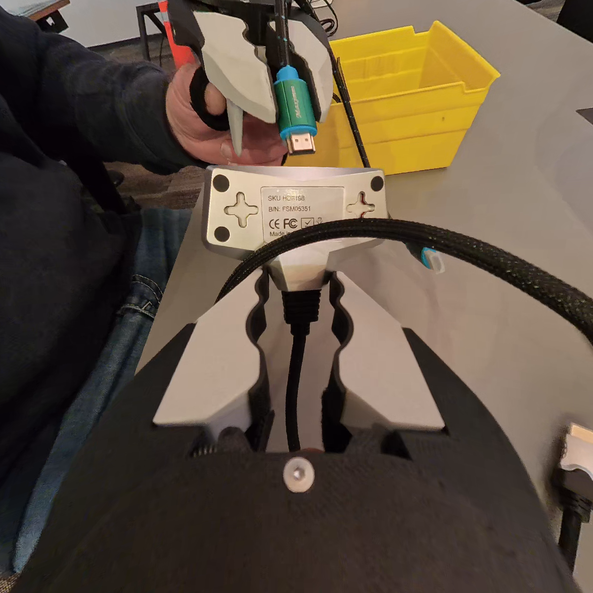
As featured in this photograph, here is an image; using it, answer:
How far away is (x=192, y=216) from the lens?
0.372 m

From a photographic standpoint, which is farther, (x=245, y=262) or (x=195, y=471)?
(x=245, y=262)

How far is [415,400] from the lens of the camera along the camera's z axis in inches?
2.67

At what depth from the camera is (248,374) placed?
0.075 metres

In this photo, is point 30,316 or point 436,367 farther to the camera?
point 30,316

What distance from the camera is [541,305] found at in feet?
0.769

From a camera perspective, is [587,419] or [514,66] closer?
[587,419]

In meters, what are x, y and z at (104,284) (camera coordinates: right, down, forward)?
(-0.205, -0.014, 0.274)

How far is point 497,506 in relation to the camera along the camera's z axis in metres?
0.049

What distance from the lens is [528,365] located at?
209mm

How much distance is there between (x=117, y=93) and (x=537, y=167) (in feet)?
1.614

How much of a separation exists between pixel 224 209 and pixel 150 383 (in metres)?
0.087

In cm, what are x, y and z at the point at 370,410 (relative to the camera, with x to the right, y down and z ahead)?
(1.9, 2.9, 6.5)

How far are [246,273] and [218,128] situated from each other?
0.389ft

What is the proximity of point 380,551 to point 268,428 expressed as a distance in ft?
0.594

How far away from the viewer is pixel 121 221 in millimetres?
365

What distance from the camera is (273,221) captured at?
0.131m
